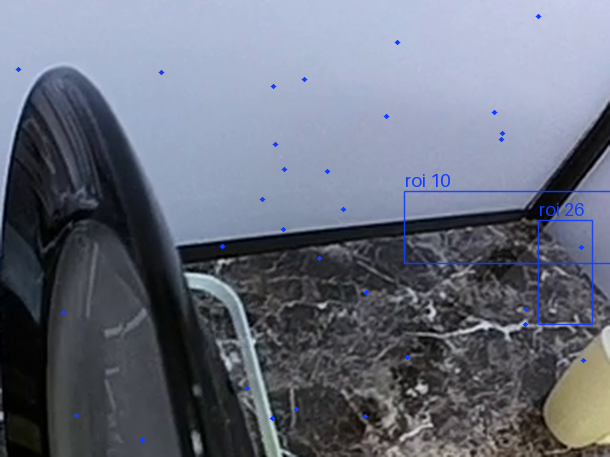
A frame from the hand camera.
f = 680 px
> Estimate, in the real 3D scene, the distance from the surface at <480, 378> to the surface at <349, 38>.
I'd say 32.5 centimetres.
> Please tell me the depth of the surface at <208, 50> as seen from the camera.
The surface at <208, 50> sits about 44.6 centimetres away.
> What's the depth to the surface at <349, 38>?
Roughly 51.4 centimetres from the viewpoint.
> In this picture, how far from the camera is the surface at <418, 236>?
Depth: 74.7 centimetres.
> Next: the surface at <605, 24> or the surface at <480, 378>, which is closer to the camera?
The surface at <480, 378> is in front.
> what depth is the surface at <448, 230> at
It's about 78.8 centimetres away.
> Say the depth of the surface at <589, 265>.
It's 97.1 centimetres away.
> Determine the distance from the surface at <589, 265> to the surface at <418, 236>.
38.1 centimetres or so.
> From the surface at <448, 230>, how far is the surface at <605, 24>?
The distance is about 31.4 centimetres.
